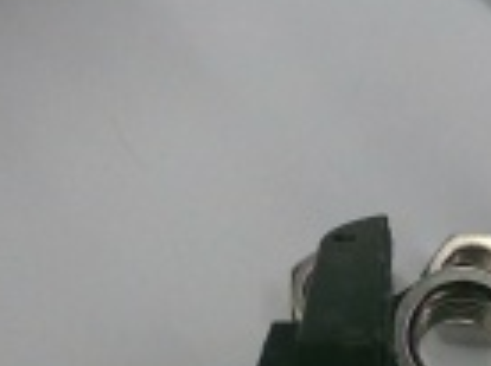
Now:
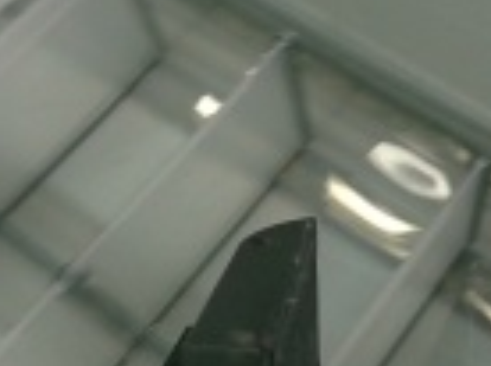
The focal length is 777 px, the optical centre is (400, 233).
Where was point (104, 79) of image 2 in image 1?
out of view
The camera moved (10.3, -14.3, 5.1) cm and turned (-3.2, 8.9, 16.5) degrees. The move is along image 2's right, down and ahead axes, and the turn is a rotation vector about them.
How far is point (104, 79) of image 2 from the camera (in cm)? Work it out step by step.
Same point in image 1: out of view, so can't triangulate
Depth ≈ 19.3 cm
